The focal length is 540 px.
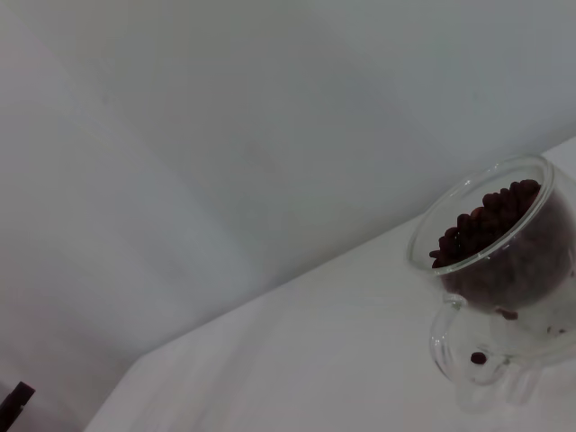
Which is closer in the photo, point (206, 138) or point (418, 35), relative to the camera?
point (418, 35)

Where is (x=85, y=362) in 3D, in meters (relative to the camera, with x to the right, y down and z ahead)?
(-0.354, 0.247, 0.936)

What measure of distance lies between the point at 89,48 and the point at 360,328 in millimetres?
360

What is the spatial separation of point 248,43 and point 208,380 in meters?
0.346

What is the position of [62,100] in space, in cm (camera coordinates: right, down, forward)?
(-24.0, -12.1, 57.0)

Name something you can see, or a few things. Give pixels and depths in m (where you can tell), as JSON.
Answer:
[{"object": "bean", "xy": [479, 359], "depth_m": 0.297}, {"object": "glass", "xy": [504, 271]}]

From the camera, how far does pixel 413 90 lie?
1.467 ft

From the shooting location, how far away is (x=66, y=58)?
21.03 inches

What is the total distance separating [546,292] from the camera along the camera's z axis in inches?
10.10

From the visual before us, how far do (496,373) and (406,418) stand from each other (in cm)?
5.7

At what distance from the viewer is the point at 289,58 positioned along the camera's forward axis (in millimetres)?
462

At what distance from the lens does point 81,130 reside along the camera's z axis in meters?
0.587

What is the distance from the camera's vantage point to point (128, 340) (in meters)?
0.829

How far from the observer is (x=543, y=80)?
0.415 meters

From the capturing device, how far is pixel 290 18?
443 millimetres

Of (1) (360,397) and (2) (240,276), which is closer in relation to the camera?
(1) (360,397)

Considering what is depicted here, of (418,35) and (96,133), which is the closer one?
(418,35)

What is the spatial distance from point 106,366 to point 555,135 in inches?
30.64
